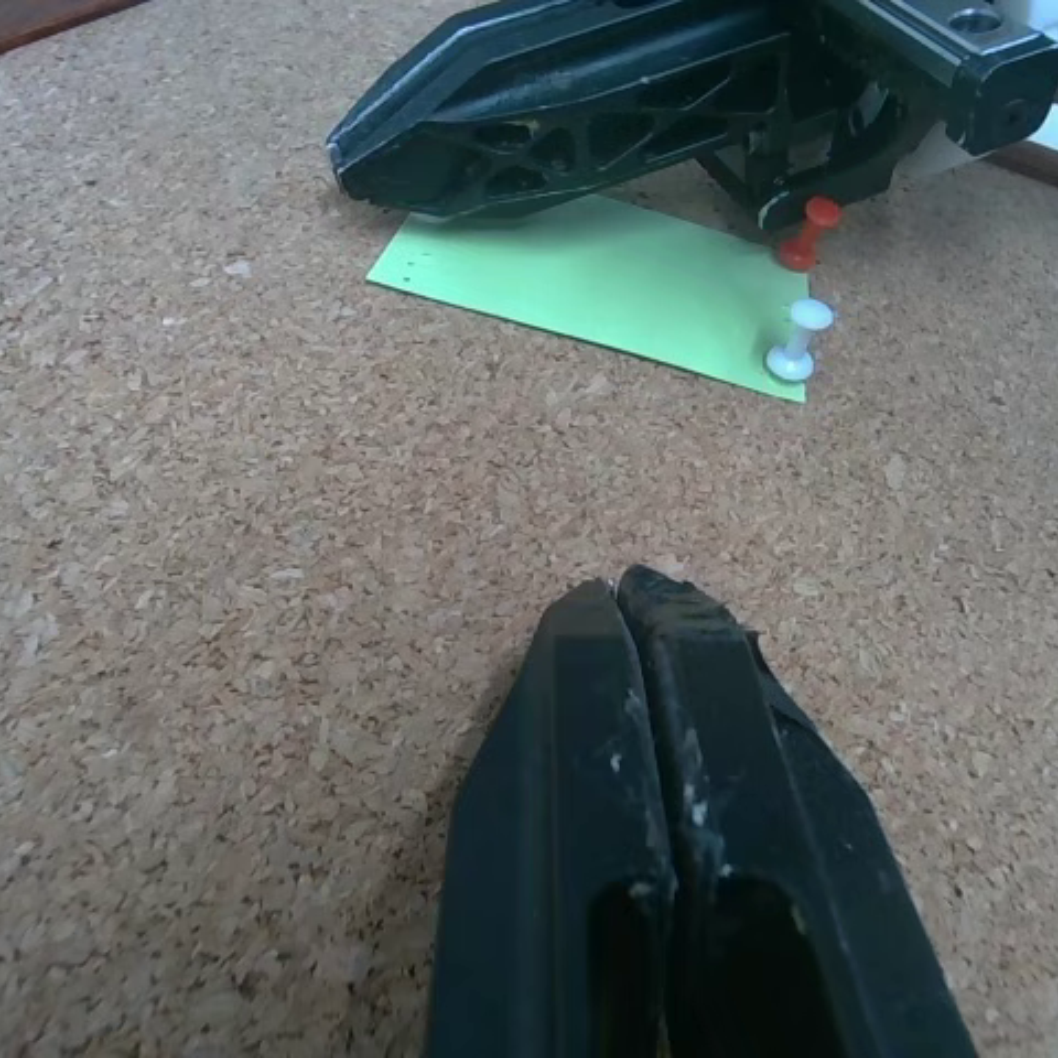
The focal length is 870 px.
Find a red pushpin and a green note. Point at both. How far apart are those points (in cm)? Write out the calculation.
Red pushpin: at (807, 230), depth ≈ 16.9 cm
Green note: at (598, 281), depth ≈ 15.6 cm
Offset in the image plane ≈ 4.4 cm
Depth offset = 16.9 - 15.6 = 1.3 cm
Distance = √(offset in the image plane² + depth offset²) = √(4.4² + 1.3²) = 4.6 cm
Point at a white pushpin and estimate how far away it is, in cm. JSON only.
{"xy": [796, 342], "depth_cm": 14.1}
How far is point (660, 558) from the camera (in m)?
0.12
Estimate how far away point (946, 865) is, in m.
0.10
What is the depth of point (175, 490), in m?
0.11
